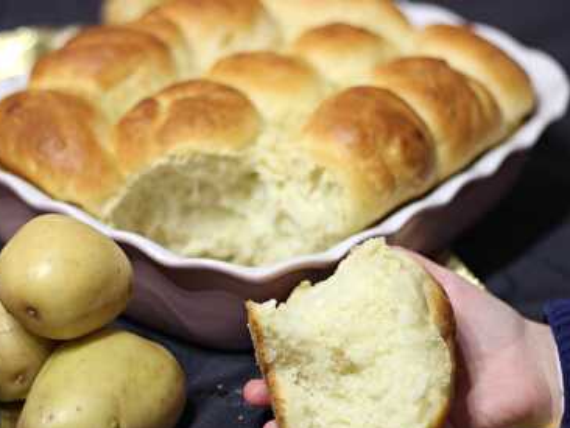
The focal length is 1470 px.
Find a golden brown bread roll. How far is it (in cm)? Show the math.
Location: (186, 123)
Edges: (114, 139), (254, 108)
Span in the image = √((254 - 114)² + (139 - 108)²) = 143 px
Real span ≈ 7.3 cm
Depth = focal length · real span / span in the image = 1470 · 7.3 / 143 = 75.0 cm
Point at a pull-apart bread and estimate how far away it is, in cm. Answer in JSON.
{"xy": [357, 368], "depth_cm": 64.7}
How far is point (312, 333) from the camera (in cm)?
64.3
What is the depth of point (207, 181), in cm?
75.6
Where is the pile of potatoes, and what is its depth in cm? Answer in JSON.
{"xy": [63, 349], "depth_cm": 66.7}
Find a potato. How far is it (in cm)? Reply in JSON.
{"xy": [100, 403], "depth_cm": 63.5}
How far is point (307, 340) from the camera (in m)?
0.643
